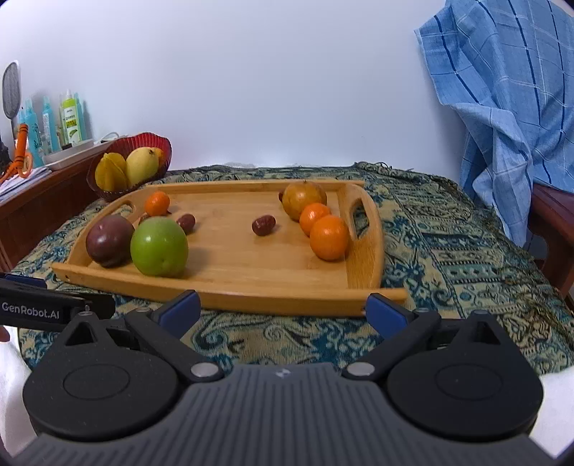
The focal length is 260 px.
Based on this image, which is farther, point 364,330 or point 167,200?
point 167,200

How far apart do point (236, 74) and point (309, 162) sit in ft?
1.028

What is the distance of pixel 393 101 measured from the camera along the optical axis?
1.960 ft

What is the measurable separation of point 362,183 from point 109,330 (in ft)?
1.288

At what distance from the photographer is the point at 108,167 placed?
0.445m

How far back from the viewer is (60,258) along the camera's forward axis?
301 millimetres

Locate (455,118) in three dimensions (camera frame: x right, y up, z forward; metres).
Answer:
(0.474, 0.304, 0.583)

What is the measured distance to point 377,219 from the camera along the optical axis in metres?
0.262

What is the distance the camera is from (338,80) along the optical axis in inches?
23.40

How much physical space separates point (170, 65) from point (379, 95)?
586 mm

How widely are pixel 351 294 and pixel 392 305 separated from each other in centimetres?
9.1

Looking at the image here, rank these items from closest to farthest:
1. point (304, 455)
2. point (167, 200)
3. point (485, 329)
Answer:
point (304, 455) < point (485, 329) < point (167, 200)

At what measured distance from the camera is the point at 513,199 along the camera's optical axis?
379mm

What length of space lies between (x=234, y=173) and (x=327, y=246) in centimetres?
41.8

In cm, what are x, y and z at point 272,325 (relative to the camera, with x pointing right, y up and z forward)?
(-0.9, -7.8, 20.5)

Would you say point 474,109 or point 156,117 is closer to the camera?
point 474,109

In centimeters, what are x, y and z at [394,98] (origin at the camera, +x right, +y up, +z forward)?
(28.7, 33.6, 59.4)

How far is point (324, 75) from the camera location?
594 millimetres

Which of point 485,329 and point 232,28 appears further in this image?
point 232,28

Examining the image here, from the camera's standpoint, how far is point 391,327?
0.325 ft

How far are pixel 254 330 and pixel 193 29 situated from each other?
0.761 m

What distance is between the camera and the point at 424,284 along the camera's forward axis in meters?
0.229

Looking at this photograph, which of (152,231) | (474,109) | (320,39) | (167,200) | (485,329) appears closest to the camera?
(485,329)
